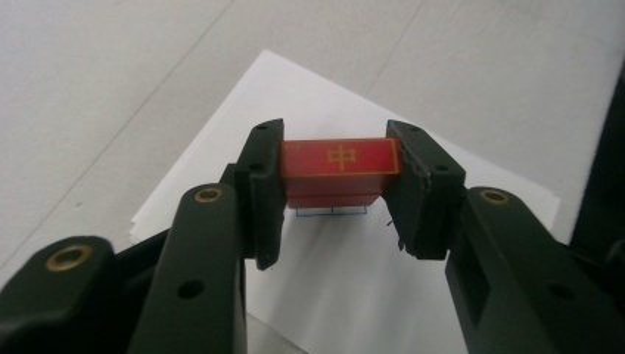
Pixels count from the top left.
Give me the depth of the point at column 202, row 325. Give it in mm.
about 45 mm
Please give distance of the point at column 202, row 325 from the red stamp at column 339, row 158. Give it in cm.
about 4.8 cm
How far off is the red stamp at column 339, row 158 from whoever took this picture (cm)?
about 8.0 cm
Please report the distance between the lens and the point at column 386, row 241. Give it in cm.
about 13.4 cm
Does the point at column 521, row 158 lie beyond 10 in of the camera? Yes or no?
no
